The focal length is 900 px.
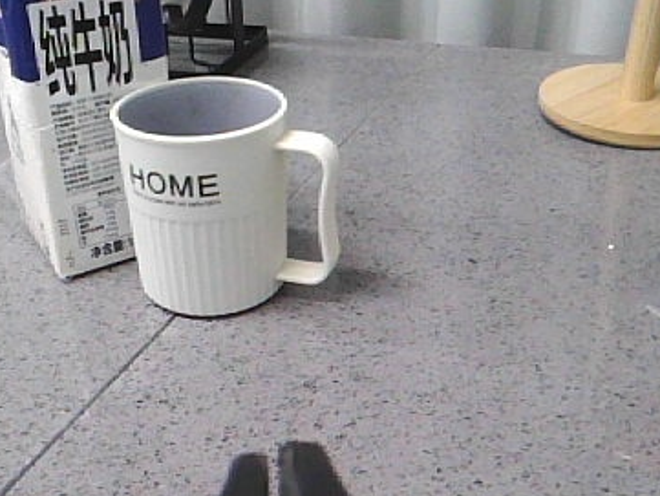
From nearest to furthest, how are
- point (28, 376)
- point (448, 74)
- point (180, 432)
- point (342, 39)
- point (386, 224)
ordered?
point (180, 432), point (28, 376), point (386, 224), point (448, 74), point (342, 39)

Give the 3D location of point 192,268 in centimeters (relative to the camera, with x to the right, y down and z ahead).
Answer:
(-6.5, 0.9, 42.2)

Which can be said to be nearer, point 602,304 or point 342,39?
point 602,304

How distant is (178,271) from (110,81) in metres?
0.098

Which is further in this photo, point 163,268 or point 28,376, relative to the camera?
point 163,268

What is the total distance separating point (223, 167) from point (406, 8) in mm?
490

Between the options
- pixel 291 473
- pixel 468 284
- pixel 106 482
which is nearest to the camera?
pixel 291 473

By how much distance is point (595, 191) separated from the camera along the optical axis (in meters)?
0.553

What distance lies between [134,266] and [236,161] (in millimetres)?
115

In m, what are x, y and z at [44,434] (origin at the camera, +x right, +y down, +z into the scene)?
(-0.118, 0.077, 0.365)

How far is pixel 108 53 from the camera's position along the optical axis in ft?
1.390

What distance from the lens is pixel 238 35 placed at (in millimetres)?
769

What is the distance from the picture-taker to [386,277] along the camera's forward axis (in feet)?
1.543

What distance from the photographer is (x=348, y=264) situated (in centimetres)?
48.2

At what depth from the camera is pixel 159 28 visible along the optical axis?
17.04 inches

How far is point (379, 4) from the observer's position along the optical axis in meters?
0.842

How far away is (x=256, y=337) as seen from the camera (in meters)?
0.424

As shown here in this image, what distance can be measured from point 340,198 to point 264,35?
0.294 meters

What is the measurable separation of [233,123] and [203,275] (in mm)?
80

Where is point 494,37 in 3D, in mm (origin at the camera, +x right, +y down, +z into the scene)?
(145, -187, 822)

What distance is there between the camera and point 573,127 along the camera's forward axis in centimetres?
62.0

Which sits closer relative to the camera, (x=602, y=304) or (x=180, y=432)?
(x=180, y=432)

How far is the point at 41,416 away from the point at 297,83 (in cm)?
41.6
